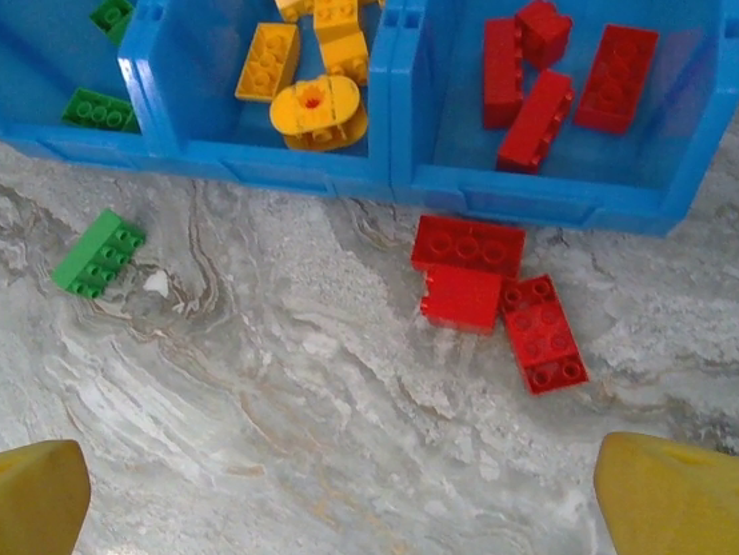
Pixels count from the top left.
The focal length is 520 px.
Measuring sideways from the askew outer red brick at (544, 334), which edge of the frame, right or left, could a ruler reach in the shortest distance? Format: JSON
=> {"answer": "right"}
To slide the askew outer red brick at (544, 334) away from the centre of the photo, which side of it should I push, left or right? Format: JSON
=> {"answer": "left"}
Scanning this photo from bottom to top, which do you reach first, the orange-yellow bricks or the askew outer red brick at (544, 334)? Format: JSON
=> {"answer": "the askew outer red brick"}
